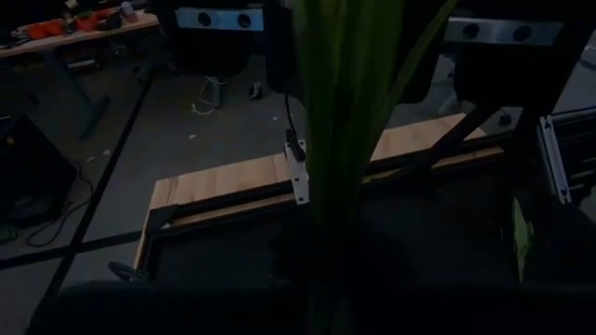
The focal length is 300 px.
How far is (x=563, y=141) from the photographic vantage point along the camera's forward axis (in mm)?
589

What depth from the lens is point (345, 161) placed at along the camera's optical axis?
0.311 feet

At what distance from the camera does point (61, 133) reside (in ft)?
9.017

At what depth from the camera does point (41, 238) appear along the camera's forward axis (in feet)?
5.966

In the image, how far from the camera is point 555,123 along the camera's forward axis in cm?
62.2

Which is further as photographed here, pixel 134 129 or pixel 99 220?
pixel 134 129

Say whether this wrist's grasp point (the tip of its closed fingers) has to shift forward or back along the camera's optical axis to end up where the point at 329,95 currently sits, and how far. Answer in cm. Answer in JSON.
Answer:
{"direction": "back", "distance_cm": 2.1}

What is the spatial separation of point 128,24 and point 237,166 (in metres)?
2.012

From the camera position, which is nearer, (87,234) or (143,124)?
(87,234)

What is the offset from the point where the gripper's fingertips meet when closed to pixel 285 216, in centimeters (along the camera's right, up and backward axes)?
(-3.8, -7.0, -47.6)

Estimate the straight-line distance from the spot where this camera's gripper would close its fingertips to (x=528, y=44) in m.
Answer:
0.120

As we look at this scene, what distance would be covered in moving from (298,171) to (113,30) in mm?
2180

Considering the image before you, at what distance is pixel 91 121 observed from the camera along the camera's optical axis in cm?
279.6

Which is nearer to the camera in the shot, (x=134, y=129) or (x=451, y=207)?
(x=451, y=207)

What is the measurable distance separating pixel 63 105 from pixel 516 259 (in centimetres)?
402.7

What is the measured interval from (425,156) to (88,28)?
256.1 cm

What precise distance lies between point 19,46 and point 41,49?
171 millimetres

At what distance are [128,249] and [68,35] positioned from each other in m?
1.645

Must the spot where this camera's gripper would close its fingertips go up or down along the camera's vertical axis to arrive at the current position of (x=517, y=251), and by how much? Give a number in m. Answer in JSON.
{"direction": "down", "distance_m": 0.103}

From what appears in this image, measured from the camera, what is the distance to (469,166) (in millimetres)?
595

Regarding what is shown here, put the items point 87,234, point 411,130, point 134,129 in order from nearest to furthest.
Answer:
point 411,130, point 87,234, point 134,129

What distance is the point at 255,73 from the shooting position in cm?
297.6

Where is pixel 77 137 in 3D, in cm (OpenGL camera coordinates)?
(-197.1, 29.4, -264.7)

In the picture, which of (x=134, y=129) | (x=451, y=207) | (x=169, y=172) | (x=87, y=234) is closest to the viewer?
(x=451, y=207)

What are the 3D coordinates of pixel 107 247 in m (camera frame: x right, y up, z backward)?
(-1.084, -0.438, -1.684)

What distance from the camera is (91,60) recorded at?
3.526 metres

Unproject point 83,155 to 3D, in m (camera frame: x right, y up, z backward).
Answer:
(-1.757, 0.118, -2.421)
